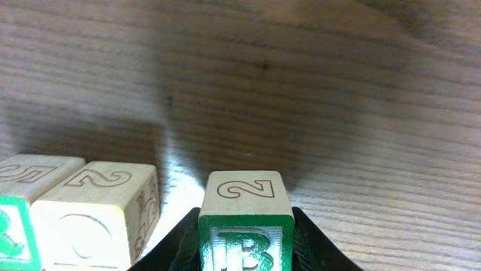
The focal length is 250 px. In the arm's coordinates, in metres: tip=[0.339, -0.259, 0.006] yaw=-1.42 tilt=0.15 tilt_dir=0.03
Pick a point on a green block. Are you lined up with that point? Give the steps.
Green block: at (19, 251)
Spot straight below the gripper: (240, 222)
Error right in the image ≈ -0.074 m
Error up in the image ≈ -0.002 m
Image right, in the arm's axes = (cos(yaw), sin(yaw)) = (cos(-1.42), sin(-1.42)) = (0.150, -0.989)
Image up, in the arm's axes = (-sin(yaw), cos(yaw)) = (0.989, 0.150)
Move = error right * image right + error up * image up = -0.074 * (0.150, -0.989) + (-0.002) * (0.989, 0.150) = (-0.013, 0.073) m
Target = tip + move = (0.339, -0.259) + (-0.013, 0.073) = (0.326, -0.186) m
Distance to move = sqrt((-0.013)^2 + 0.073^2) = 0.074 m
Lined up (within 0.02 m)? 0.074 >= 0.02, so no
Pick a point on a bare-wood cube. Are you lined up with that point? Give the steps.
Bare-wood cube: at (95, 214)
Spot straight below the gripper: (240, 222)
Error right in the image ≈ -0.047 m
Error up in the image ≈ 0.013 m
Image right, in the arm's axes = (cos(yaw), sin(yaw)) = (cos(-1.42), sin(-1.42)) = (0.150, -0.989)
Image up, in the arm's axes = (-sin(yaw), cos(yaw)) = (0.989, 0.150)
Move = error right * image right + error up * image up = -0.047 * (0.150, -0.989) + 0.013 * (0.989, 0.150) = (0.006, 0.048) m
Target = tip + move = (0.339, -0.259) + (0.006, 0.048) = (0.345, -0.211) m
Distance to move = sqrt(0.006^2 + 0.048^2) = 0.048 m
Lined up (within 0.02 m)? 0.048 >= 0.02, so no
